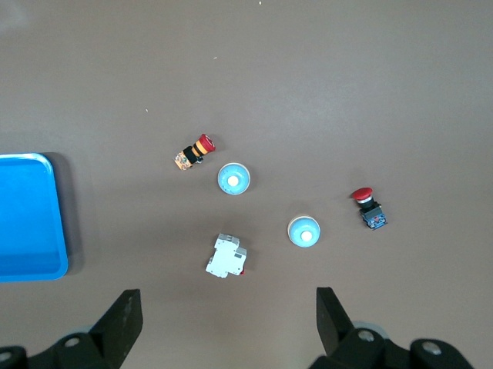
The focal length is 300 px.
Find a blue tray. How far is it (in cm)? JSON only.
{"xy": [33, 250], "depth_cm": 63.5}
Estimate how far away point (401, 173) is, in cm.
58.3
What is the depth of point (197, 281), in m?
0.63
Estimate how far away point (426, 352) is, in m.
0.09
